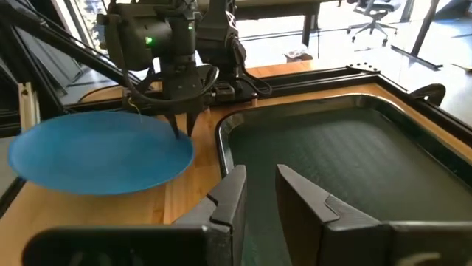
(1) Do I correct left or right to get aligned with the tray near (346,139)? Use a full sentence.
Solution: For alignment with the tray near (346,139), the direction of travel is right.
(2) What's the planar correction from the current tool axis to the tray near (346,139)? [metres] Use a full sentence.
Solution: Aligning the claw with the tray near (346,139) in the gripper's own frame takes 0.179 metres to the right and 0.101 metres down.
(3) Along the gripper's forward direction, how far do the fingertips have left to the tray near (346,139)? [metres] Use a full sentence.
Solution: Along where the gripper points, the separation between its tips and the tray near (346,139) is 0.298 metres.
